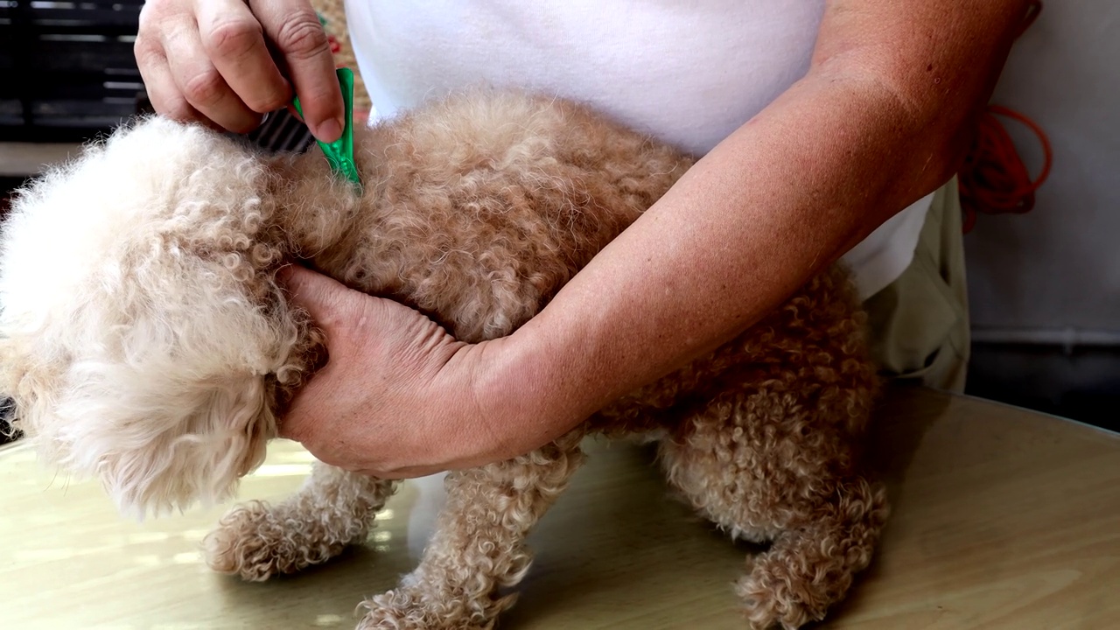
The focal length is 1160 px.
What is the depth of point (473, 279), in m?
0.510
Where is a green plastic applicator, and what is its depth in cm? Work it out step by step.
Location: (346, 139)
Opposite edges: (339, 68), (359, 190)
Size in the image = sqrt((359 - 339)**2 + (190 - 68)**2) = 124 px
Real size ~ 5.5 cm
Depth = focal length * real size / size in the image = 1160 * 5.5 / 124 = 51.5 cm
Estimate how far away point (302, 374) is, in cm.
51.3
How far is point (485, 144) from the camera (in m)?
0.526
